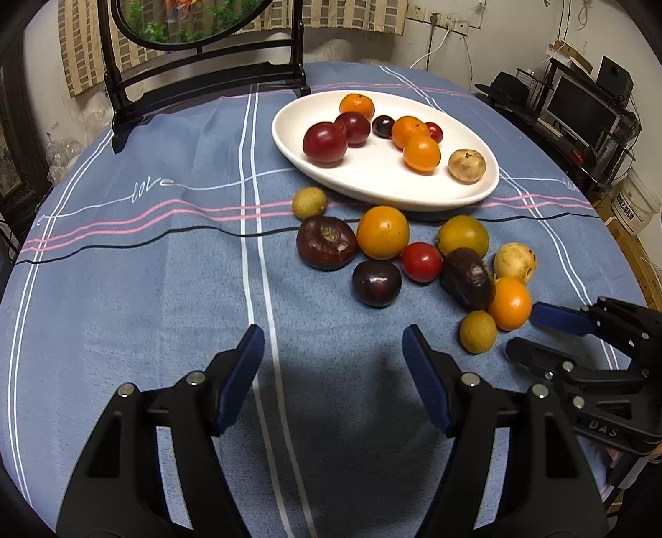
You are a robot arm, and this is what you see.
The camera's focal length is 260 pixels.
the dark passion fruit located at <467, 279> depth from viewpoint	136 mm
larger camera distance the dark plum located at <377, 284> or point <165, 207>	point <165, 207>
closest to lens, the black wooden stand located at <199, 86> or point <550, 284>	point <550, 284>
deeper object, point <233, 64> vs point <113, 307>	point <233, 64>
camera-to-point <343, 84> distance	385 mm
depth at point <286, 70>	348 mm
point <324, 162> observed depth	224 mm
